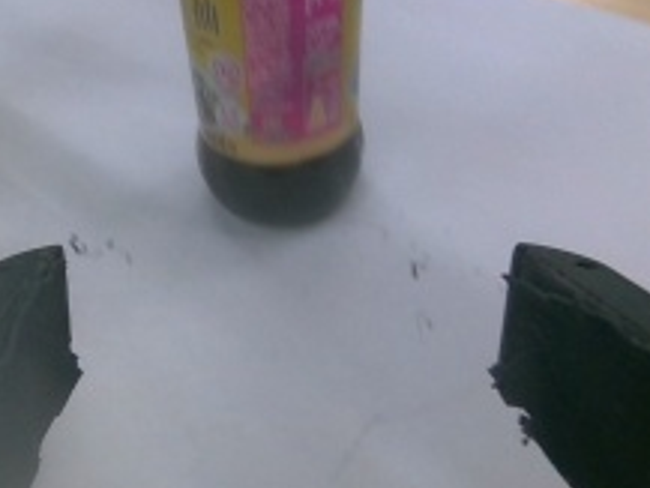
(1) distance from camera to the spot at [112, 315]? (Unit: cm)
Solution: 22.5 centimeters or so.
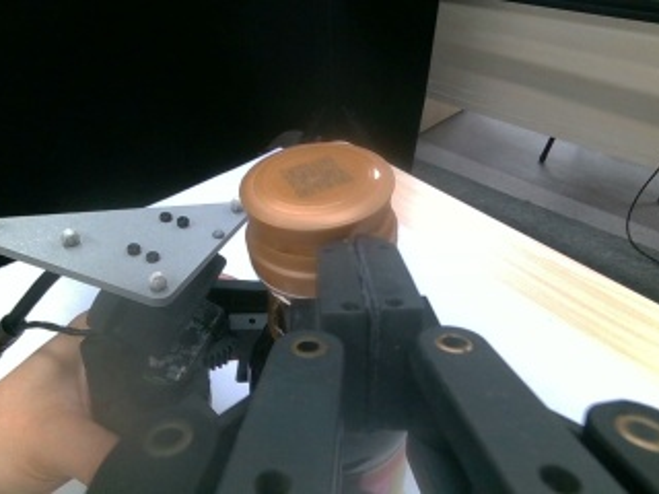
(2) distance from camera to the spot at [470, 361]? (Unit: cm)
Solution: 6.6 centimeters or so.
